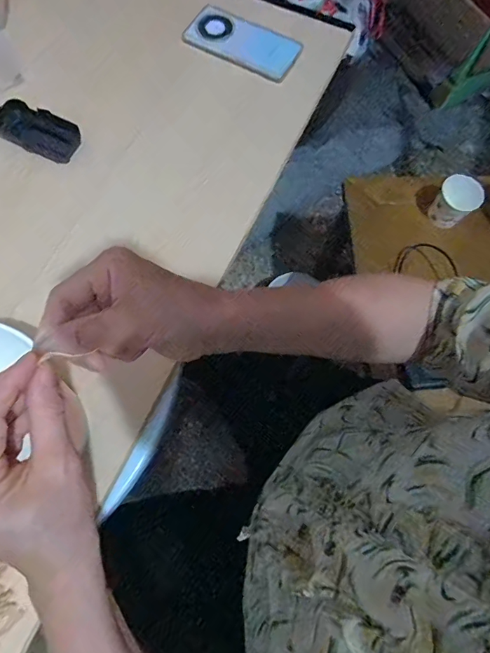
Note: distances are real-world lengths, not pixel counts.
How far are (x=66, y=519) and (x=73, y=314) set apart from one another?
0.420 ft

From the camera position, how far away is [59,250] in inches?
20.28

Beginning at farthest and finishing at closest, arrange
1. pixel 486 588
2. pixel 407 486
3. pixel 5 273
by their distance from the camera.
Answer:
pixel 5 273 → pixel 407 486 → pixel 486 588

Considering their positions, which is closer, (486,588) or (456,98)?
(486,588)

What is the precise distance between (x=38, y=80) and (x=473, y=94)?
1.414 m

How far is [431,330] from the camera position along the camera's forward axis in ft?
1.210

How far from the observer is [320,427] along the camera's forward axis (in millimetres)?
508

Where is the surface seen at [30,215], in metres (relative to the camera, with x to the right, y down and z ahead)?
(-0.262, -0.136, 0.521)

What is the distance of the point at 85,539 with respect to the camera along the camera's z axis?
263 mm

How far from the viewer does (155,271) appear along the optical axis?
30.0 centimetres

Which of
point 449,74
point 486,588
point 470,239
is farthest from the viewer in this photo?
point 449,74

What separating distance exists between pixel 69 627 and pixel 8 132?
0.550 m

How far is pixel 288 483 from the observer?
0.452 metres

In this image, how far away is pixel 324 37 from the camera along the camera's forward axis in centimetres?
68.7

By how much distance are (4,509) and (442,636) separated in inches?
9.92

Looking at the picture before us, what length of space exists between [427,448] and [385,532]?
0.067 metres

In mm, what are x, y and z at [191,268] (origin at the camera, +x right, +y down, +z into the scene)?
(-65, -70, 522)

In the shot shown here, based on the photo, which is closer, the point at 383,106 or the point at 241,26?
the point at 241,26

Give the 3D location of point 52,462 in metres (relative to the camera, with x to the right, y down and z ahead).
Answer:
(-0.115, 0.081, 0.260)

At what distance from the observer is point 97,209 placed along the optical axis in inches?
20.40

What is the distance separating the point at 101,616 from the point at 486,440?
0.261m

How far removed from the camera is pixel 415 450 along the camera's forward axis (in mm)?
330

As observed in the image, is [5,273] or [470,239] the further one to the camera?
[470,239]
